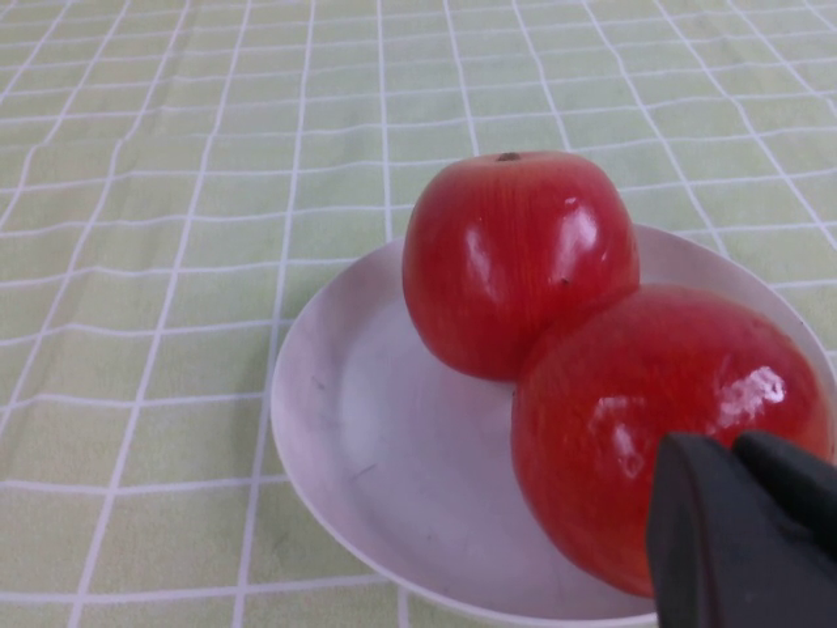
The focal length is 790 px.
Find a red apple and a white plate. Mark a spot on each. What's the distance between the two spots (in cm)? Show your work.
Red apple: pixel (518, 238), depth ≈ 23.1 cm
White plate: pixel (394, 441), depth ≈ 27.2 cm
Difference across the image ≈ 7.6 cm
Depth difference = 27.2 - 23.1 = 4.1 cm
Total distance = sqrt(difference across the image^2 + depth difference^2) = sqrt(7.6^2 + 4.1^2) = 8.6 cm
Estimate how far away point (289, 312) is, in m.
0.330
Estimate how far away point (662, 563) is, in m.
0.106
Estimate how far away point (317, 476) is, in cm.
25.4
